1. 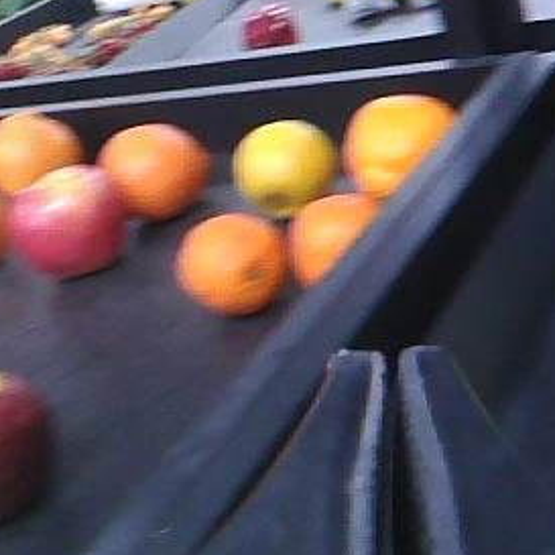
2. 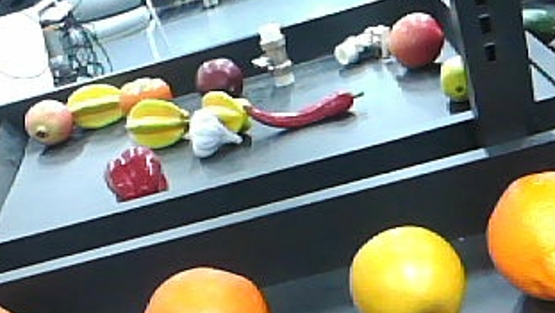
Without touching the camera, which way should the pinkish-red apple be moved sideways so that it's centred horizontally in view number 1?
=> right
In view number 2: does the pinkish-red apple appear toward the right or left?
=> right
